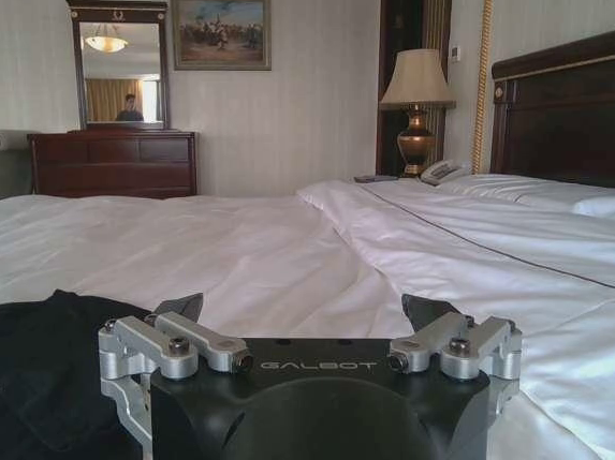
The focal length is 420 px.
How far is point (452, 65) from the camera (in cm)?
248.1
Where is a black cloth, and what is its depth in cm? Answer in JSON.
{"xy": [34, 350], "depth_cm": 49.3}
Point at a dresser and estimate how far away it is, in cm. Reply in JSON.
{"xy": [111, 162], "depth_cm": 305.0}
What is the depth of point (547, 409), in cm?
36.1
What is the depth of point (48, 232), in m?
1.044
